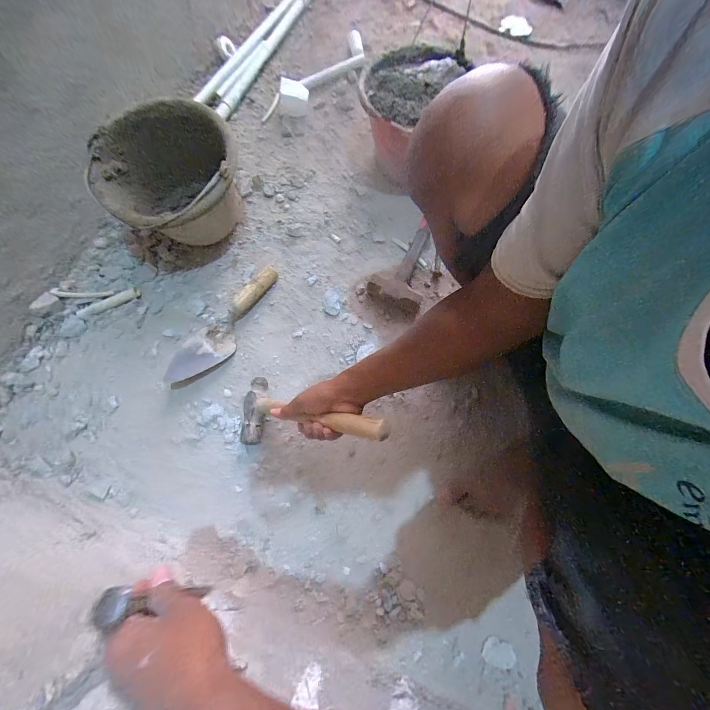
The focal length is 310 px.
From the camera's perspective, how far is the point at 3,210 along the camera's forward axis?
56.9cm

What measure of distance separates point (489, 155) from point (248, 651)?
652mm

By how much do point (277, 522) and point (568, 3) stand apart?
1446 mm

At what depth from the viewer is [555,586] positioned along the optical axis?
0.227 metres

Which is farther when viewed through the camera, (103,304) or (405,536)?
(103,304)

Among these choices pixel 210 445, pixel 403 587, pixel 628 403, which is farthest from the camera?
pixel 210 445

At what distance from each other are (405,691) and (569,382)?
0.499m

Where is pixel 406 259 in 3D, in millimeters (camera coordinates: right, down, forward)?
(108, -200, 648)

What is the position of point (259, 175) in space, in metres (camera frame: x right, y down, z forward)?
(-0.227, -0.425, 0.731)

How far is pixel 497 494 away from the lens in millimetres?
537

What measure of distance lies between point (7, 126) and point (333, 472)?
0.808 m

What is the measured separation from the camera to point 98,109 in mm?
618

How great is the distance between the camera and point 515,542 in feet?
1.677

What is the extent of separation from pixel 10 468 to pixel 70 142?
2.023 ft

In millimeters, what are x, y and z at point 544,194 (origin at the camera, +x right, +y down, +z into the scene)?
(137, -116, 223)

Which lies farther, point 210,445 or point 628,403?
point 210,445

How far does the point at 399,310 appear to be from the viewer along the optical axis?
2.036 ft

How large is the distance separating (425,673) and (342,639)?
137 mm

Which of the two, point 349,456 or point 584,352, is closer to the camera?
point 584,352

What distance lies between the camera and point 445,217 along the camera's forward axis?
14.08 inches

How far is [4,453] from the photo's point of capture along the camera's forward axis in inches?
22.58

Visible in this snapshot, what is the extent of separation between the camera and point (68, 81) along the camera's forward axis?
1.786 feet

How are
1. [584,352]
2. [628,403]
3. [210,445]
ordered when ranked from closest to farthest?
[628,403] < [584,352] < [210,445]
